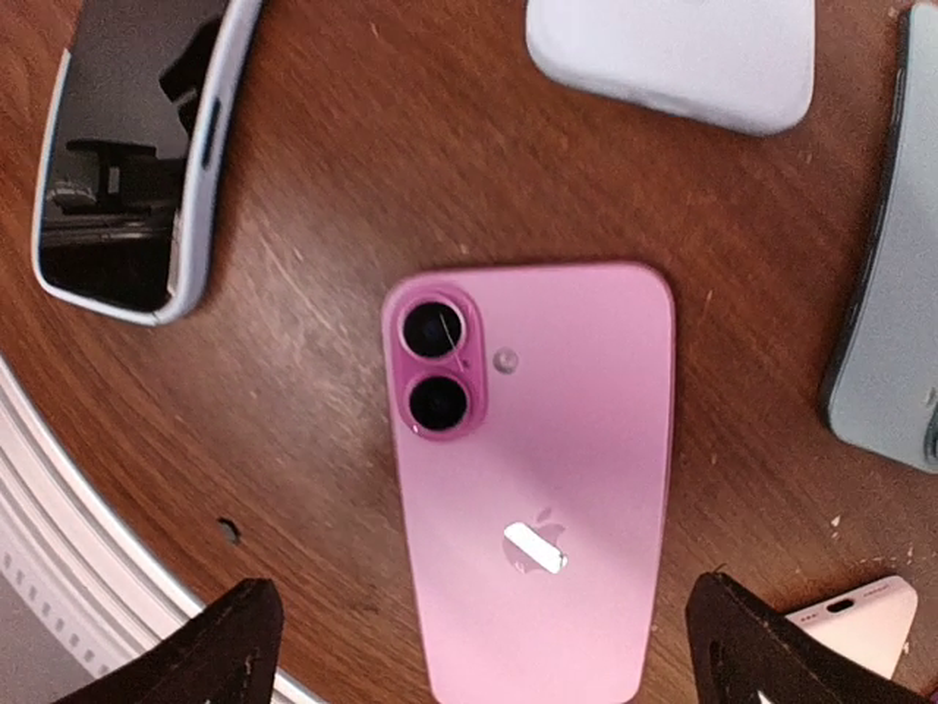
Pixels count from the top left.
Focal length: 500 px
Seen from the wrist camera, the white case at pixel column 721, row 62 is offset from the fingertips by 5.7 cm right.
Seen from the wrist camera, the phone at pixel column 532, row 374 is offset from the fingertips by 1.2 cm right.
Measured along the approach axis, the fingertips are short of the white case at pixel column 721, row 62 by 5.3 cm.
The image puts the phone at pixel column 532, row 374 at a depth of 11.7 cm.
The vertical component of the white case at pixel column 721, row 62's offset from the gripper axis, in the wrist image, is 11.1 cm up.
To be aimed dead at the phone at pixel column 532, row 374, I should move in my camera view up.
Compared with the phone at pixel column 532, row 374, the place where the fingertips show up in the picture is lower.
